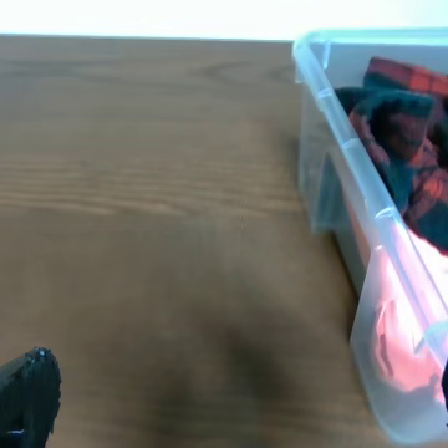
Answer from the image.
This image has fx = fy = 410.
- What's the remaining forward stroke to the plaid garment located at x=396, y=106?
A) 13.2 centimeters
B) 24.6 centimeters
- A
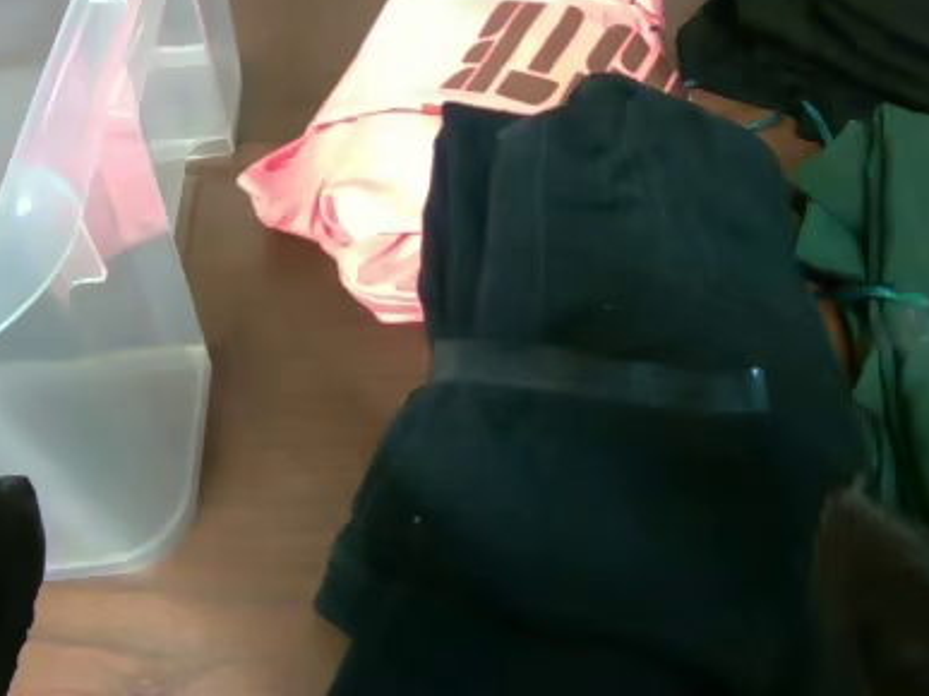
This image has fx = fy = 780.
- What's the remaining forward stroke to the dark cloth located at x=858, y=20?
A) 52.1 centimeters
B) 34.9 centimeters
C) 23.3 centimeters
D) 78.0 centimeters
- C
